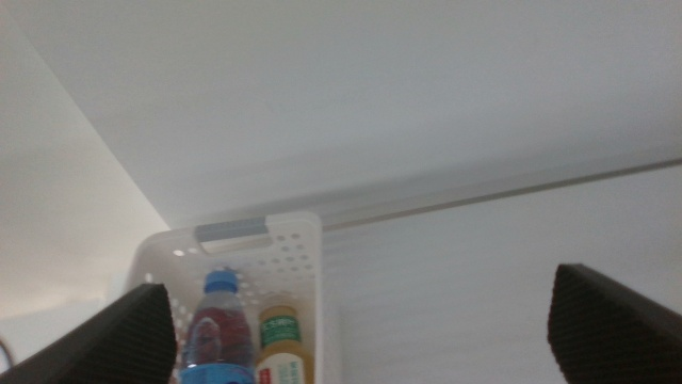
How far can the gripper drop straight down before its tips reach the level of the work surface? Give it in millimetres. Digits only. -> 375
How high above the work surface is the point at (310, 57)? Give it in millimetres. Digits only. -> 225
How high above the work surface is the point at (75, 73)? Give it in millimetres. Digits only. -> 266
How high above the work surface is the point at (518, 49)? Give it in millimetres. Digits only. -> 179
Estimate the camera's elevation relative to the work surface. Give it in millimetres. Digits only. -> 481
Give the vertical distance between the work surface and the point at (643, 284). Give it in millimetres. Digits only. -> 0
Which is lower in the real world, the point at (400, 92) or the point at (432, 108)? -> point at (432, 108)
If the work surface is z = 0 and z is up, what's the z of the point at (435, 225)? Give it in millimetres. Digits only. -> 0
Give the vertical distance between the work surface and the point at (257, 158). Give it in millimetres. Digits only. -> 108
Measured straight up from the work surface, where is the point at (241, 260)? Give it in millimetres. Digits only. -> 100
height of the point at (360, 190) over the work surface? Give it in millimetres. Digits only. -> 17
